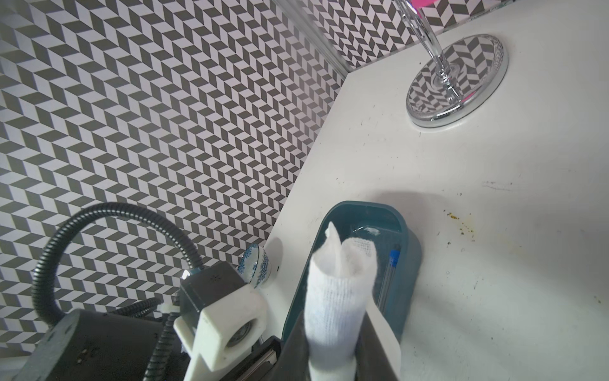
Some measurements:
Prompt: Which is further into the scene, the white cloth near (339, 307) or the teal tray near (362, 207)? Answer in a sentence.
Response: Measured from the camera, the farther of the white cloth near (339, 307) and the teal tray near (362, 207) is the teal tray.

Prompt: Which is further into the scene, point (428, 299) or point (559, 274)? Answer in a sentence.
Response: Measured from the camera, the farther of point (428, 299) and point (559, 274) is point (428, 299).

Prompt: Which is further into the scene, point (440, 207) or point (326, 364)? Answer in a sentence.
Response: Measured from the camera, the farther of point (440, 207) and point (326, 364) is point (440, 207).

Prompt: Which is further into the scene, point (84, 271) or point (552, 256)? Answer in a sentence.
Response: Measured from the camera, the farther of point (84, 271) and point (552, 256) is point (84, 271).

